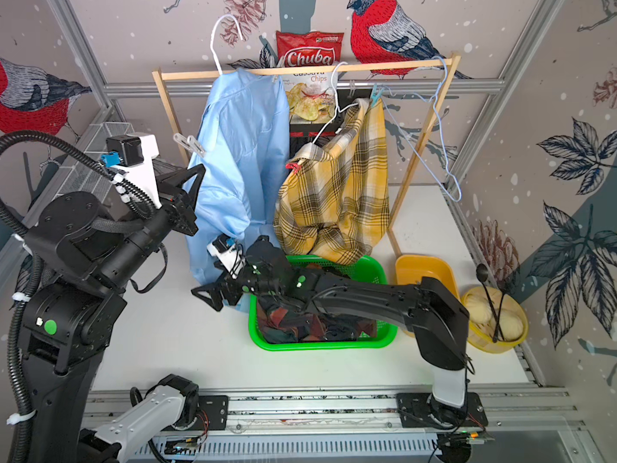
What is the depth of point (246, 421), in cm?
74.0
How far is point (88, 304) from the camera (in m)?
0.330
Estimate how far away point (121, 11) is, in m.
0.805
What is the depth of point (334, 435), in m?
0.726
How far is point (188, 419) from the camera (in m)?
0.666
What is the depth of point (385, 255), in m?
1.028
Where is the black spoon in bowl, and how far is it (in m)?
(482, 274), 0.899 m
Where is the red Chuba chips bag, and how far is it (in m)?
(310, 49), 0.856 m
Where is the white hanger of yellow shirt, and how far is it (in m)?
(320, 134), 0.703 m
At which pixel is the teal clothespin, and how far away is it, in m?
(375, 97), 0.793 m
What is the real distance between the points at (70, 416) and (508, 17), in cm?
121.0
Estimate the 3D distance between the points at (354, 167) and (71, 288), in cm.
78.0
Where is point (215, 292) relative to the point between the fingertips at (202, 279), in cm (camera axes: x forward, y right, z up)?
-8.9, 5.0, -0.7
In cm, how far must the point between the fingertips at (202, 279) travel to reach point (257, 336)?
20.5
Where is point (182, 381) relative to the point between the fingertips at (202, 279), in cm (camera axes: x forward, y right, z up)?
-5.3, -2.9, -20.9
